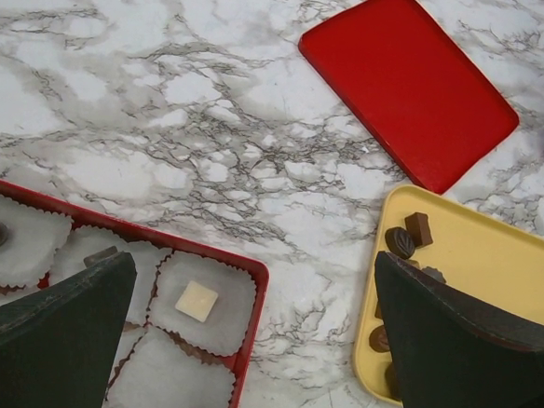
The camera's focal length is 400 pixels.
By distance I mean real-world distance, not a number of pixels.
<question>Based on this photo, what's the distance between the point at (538, 52) and the point at (448, 168)? A rough figure will do.</question>
<answer>About 30 centimetres.</answer>
<question>Which is closer to where the photo was taken from, the point at (38, 98) or the point at (538, 52)?</question>
<answer>The point at (38, 98).</answer>
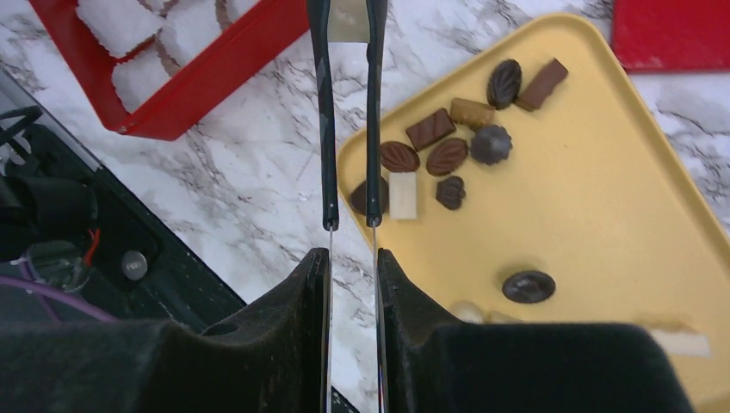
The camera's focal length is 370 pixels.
<question>Based on this photo, what's the distance between the point at (446, 120) and the point at (318, 168)? A rough figure will do.</question>
<answer>About 11 centimetres.</answer>
<question>Which is closer to where the photo was taken from, the point at (263, 374) or the point at (446, 120)?</question>
<answer>The point at (263, 374).</answer>
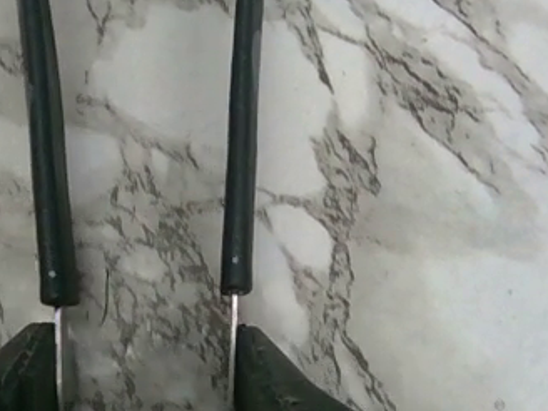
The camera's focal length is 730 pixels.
<question>Based on this photo, what's the distance between the point at (528, 146) and the point at (503, 4)? A rough figure will do.</question>
<answer>About 4 centimetres.</answer>
<question>Which is closer to where the photo was taken from, the point at (117, 214) or the point at (503, 4)?</question>
<answer>The point at (117, 214).</answer>
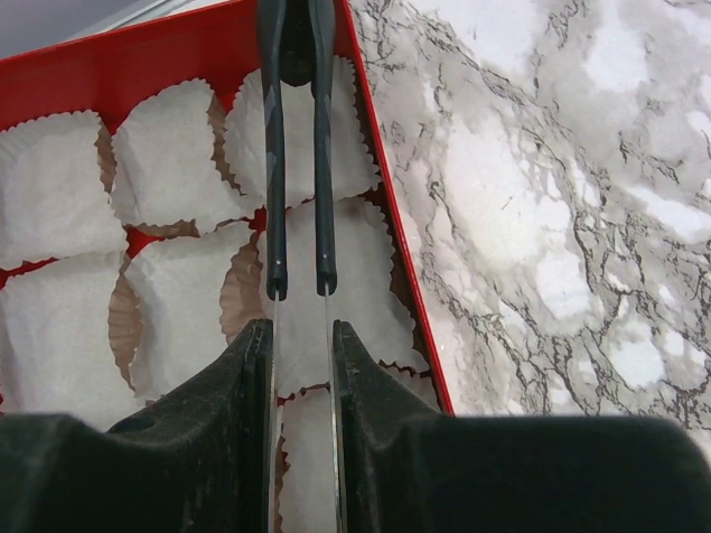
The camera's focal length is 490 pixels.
<question>Based on this photo, what's the distance between the point at (662, 239) and the point at (243, 141)? A rough figure will do.</question>
<answer>About 20 centimetres.</answer>
<question>Which is closer to where the photo was taken from, the point at (194, 276) or the point at (226, 383)?</question>
<answer>The point at (226, 383).</answer>
